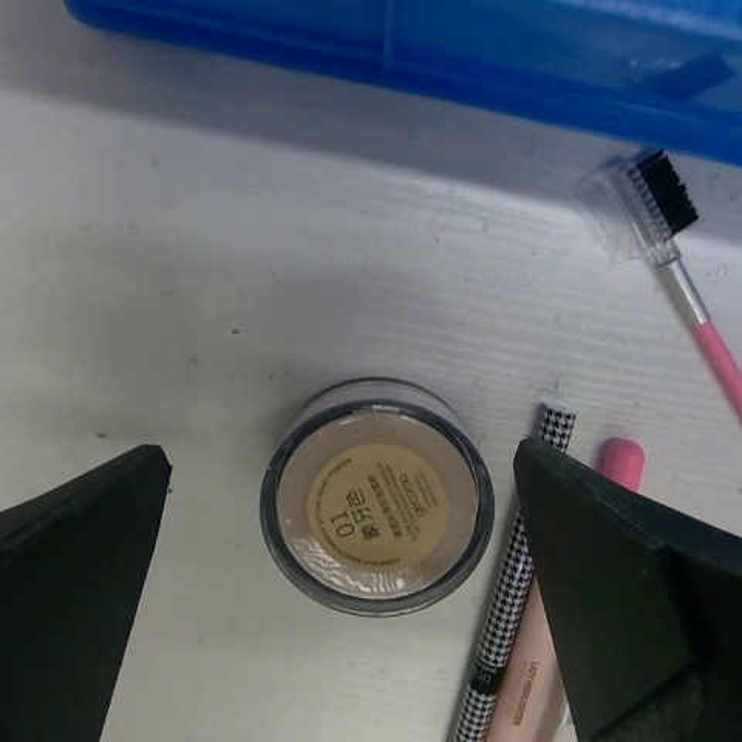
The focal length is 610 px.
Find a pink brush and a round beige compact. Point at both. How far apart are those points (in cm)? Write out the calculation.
Pink brush: at (653, 189), depth ~ 16.3 cm
Round beige compact: at (377, 490), depth ~ 16.0 cm
Difference in the image plane ~ 10.9 cm
Depth difference = 16.3 - 16.0 = 0.3 cm
Total distance = sqrt(difference in the image plane**2 + depth difference**2) = sqrt(10.9**2 + 0.3**2) = 10.9 cm
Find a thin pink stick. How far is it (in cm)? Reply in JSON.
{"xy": [727, 371], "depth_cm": 17.6}
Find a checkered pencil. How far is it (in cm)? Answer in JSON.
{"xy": [555, 424], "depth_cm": 17.6}
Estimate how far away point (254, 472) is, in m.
0.19
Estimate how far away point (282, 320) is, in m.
0.18
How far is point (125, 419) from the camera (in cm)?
18.4
